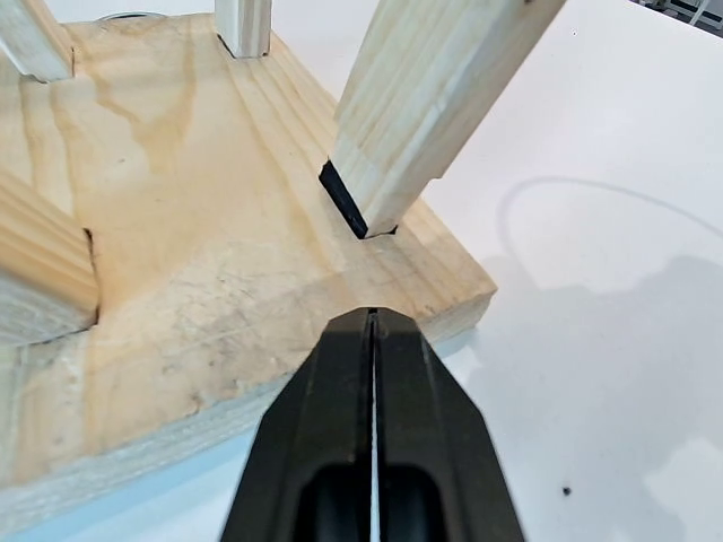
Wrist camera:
Measured from the camera, the point at (260, 386) is 0.095 meters away.
Seen from the camera, the point at (25, 514) lies at a depth of 0.086 meters.
The picture puts the point at (304, 157) at a depth of 0.156 meters.
Going straight from the point at (25, 514) to the point at (155, 202) covers 0.105 meters.
From the viewpoint of this photo, the point at (155, 202) is 0.133 meters away.
Comparing the point at (175, 258) with the point at (371, 315), the object at greater depth is the point at (175, 258).
The camera sees the point at (139, 280) at a depth of 0.108 meters.
Straight-line distance, the point at (304, 157) to the point at (371, 315): 0.100 meters.
